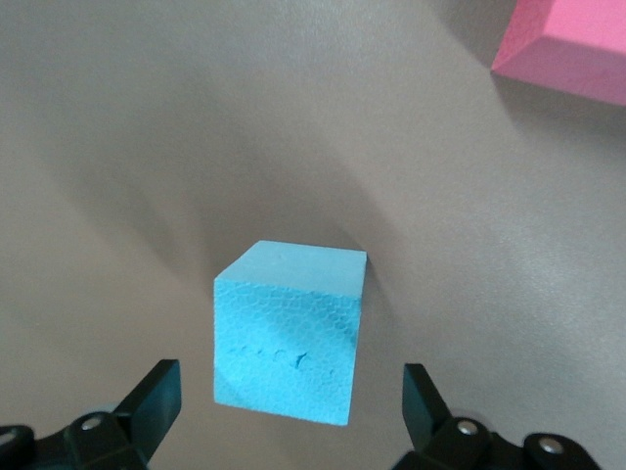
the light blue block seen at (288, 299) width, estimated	0.06 m.
